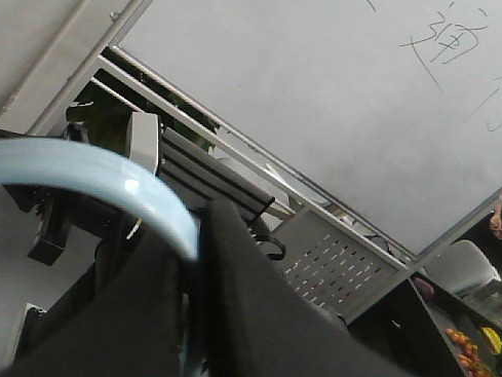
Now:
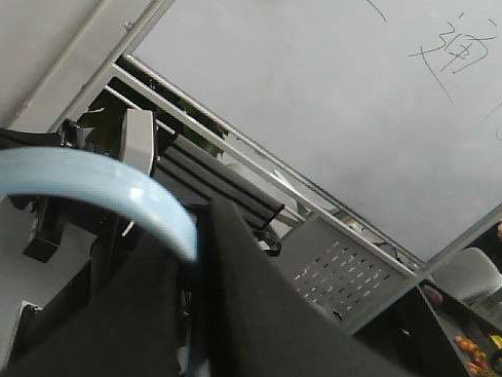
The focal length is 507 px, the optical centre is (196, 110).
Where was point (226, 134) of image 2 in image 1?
[217, 127]
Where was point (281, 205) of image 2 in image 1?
[272, 198]
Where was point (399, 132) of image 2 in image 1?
[390, 123]
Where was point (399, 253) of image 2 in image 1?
[391, 246]
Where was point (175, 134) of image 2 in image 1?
[163, 126]
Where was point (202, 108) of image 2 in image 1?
[192, 101]
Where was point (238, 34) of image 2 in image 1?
[226, 24]
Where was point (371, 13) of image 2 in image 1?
[360, 3]
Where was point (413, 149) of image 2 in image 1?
[403, 141]
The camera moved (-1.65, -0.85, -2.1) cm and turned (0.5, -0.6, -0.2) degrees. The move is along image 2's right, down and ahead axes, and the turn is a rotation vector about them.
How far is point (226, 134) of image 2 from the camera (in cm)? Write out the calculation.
In image 1: (217, 127)
Lens distortion: small
Without the rotation = (217, 127) rotated by (-0.5, 0.6, 0.2) degrees = (222, 132)
Shift in x = 222 - 226 = -4 px, too small to triangulate
Estimated depth ~ 143.8 cm
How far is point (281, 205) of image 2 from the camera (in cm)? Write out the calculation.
In image 1: (272, 198)
Lens distortion: small
Without the rotation = (272, 198) rotated by (-0.5, 0.6, 0.2) degrees = (277, 203)
Shift in x = 277 - 281 = -4 px, too small to triangulate
Estimated depth ~ 149.9 cm
